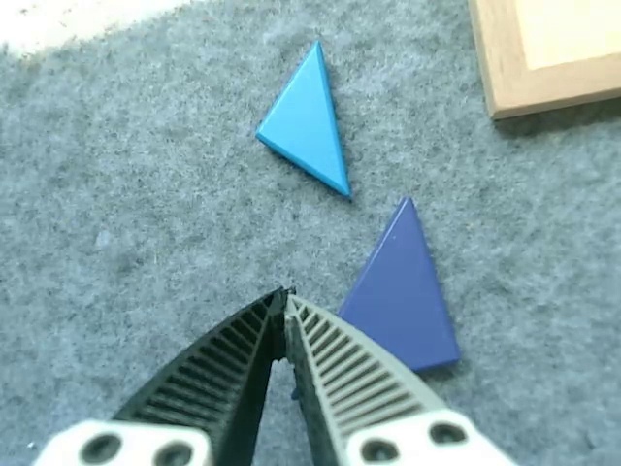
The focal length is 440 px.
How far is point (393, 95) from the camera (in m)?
0.13
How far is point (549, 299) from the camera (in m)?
0.12
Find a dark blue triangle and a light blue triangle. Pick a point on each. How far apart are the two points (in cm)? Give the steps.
Dark blue triangle: pixel (401, 291), depth: about 12.0 cm
Light blue triangle: pixel (306, 121), depth: about 12.8 cm
Offset across the image: about 5.5 cm
Depth offset = 12.8 - 12.0 = 0.8 cm
Total distance = sqrt(offset across the image^2 + depth offset^2) = sqrt(5.5^2 + 0.8^2) = 5.6 cm
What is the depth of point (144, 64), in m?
0.15
